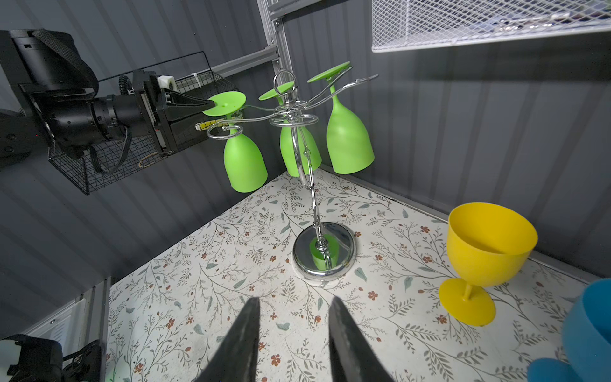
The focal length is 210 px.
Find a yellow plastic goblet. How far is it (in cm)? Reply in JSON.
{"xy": [491, 234], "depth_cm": 30.4}
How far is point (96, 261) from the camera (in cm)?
60.0
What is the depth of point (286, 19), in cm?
62.8
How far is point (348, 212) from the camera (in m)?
0.580
